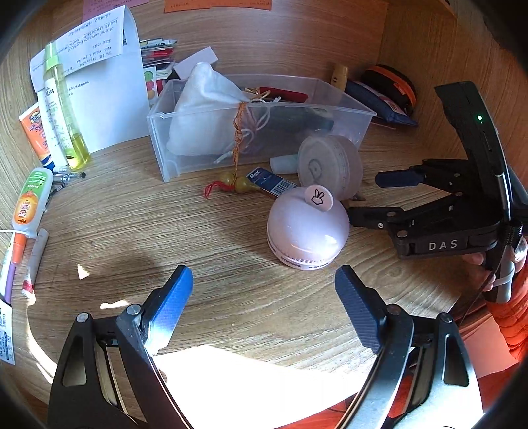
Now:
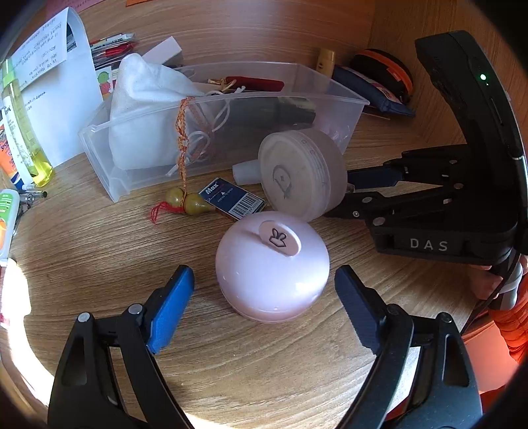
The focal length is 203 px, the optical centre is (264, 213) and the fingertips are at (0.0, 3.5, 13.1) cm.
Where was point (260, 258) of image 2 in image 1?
[306, 212]
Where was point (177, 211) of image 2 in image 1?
[228, 188]
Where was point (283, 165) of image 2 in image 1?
[318, 159]
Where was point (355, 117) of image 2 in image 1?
[365, 126]
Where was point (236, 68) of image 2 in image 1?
[265, 79]
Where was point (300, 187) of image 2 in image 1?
[327, 177]
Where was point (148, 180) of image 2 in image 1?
[197, 166]
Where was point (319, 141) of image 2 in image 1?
[346, 146]
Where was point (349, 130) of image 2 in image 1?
[360, 136]
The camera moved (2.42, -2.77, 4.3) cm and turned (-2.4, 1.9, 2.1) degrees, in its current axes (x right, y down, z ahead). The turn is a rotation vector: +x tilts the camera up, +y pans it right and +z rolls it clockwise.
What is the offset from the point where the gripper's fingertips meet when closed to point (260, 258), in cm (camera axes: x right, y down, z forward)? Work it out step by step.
Same point in image 1: (306, 212)
Lens distortion: small
With the camera's turn undone = (306, 212) rotated by (2.4, -1.9, -2.1) degrees = (299, 202)
Disparity in y = 202 - 258 = -56 px
Pixels from centre = 202 - 213 = -11 px
Depth = (focal length · move down - pixels from centre · move ahead) / disparity = (203 · (-2.77) - (-11) · 4.3) / (-56) = (-562.31 - (-47.3)) / (-56) = -515.01 / (-56) = 9.2 cm
Right of the camera = (x - centre x) · depth / focal length = (260 - 264) · 9.2 / 203 = -0.2 cm
Down from the camera = (y - centre y) · depth / focal length = (258 - 213) · 9.2 / 203 = 2.0 cm
Offset = (right, down, depth) - fingertips = (-0.2, 2.0, 9.2) - (0.0, 3.5, 13.1) = (-0.2, -1.5, -3.9) cm
Would closing now pinch that exact spot? no
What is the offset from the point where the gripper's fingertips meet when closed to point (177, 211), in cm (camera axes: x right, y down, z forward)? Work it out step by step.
Same point in image 1: (228, 188)
Lens distortion: too large to triangulate
Depth ≈ 14.1 cm
Right of the camera ≈ -6.5 cm
Down from the camera ≈ -0.2 cm
Offset = (right, down, depth) - fingertips = (-6.5, -0.2, 14.1) - (0.0, 3.5, 13.1) = (-6.5, -3.7, 1.0) cm
Would closing now pinch that exact spot? no
